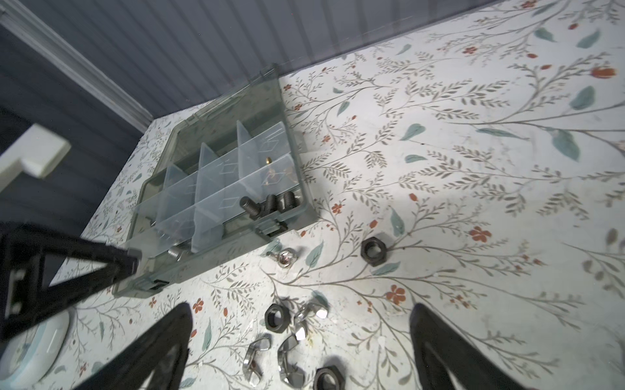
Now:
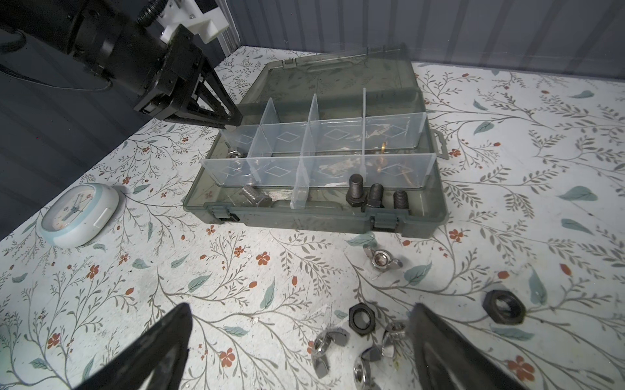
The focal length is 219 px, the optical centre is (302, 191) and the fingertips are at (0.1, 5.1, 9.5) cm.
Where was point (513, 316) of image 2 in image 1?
[381, 255]
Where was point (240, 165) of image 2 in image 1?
[161, 232]
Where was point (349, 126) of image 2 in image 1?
[234, 157]
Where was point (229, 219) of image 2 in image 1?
[160, 285]
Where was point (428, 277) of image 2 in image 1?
[323, 253]
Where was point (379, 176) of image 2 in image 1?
[271, 187]
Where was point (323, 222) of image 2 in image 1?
[239, 248]
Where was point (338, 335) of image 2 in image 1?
[261, 342]
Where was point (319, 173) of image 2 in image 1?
[223, 209]
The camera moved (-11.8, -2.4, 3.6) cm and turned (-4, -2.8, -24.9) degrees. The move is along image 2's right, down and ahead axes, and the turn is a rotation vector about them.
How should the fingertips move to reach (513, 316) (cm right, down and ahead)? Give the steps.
Match in image 1: (381, 255)
Lens distortion: small
Corrected for the turn = (381, 255) rotated by (4, 2.8, 24.9) degrees = (360, 269)
Disparity in x = 360 - 513 = -153 px
Pixels from centre = 360 - 302 = 58 px
Depth = (focal length * move right - pixels from centre * move ahead) / disparity = (219 * (-11.8) - 58 * 3.6) / (-153) = (-2584.2 - 208.8) / (-153) = -2793 / (-153) = 18.3 cm
Right of the camera ~ 17.7 cm
Down from the camera ~ 9.9 cm
Offset = (right, down, depth) - fingertips = (17.7, 9.9, 18.3) - (0.1, 5.1, 9.5) = (17.6, 4.8, 8.8) cm
If I closed now, would that point be between the fingertips? no
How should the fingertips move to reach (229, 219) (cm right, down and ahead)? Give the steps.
Match in image 1: (160, 285)
Lens distortion: small
Corrected for the turn = (160, 285) rotated by (4, 2.8, 24.9) degrees = (155, 203)
Disparity in x = 155 - 229 = -74 px
Pixels from centre = 155 - 302 = -147 px
Depth = (focal length * move right - pixels from centre * move ahead) / disparity = (219 * (-11.8) - (-147) * 3.6) / (-74) = (-2584.2 - (-529.2)) / (-74) = -2055 / (-74) = 27.8 cm
Right of the camera ~ -9.2 cm
Down from the camera ~ 3.3 cm
Offset = (right, down, depth) - fingertips = (-9.2, 3.3, 27.8) - (0.1, 5.1, 9.5) = (-9.3, -1.8, 18.3) cm
If I closed now, would that point be between the fingertips? no
